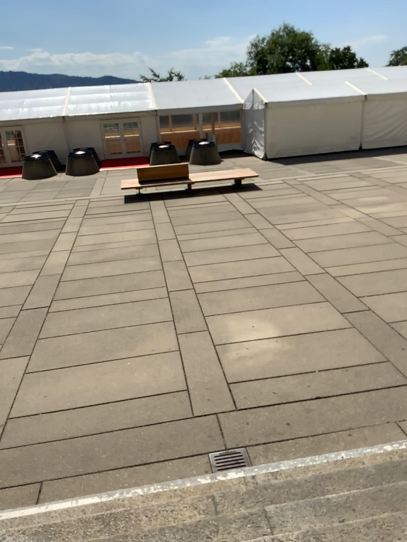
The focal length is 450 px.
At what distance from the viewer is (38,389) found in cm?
451

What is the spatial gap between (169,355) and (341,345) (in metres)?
1.87

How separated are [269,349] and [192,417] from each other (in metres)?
1.31

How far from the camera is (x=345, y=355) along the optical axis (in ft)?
15.1

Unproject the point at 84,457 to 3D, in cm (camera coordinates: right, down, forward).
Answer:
(-95, 156, 362)

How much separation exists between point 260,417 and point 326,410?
1.90 ft

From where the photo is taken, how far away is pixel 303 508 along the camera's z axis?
2.55 metres

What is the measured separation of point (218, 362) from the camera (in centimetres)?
476

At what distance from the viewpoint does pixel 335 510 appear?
245 centimetres

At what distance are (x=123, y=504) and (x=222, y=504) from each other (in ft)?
2.20

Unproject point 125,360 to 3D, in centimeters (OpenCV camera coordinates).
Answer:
(-86, 105, 494)

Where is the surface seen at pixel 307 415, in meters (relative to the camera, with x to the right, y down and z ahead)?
(0.91, 1.31, 3.90)

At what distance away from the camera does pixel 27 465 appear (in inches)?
139

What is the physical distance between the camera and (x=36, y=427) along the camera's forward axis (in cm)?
395

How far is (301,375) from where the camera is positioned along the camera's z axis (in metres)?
4.44

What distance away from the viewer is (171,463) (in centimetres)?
352
